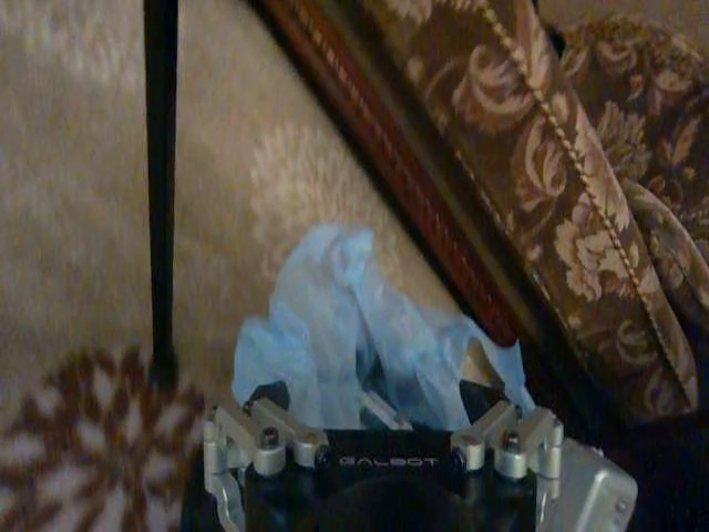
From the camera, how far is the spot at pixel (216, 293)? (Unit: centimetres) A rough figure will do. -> The camera is 57 centimetres from the spot at pixel (216, 293).
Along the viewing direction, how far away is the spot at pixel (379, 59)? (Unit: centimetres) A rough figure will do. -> Looks like 77 centimetres.
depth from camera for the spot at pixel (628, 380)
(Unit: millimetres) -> 919 millimetres.
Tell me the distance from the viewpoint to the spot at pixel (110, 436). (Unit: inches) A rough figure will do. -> It's about 16 inches away.
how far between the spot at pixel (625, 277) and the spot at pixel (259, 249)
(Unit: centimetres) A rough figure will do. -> Roughly 79 centimetres.
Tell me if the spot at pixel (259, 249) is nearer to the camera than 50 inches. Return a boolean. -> true
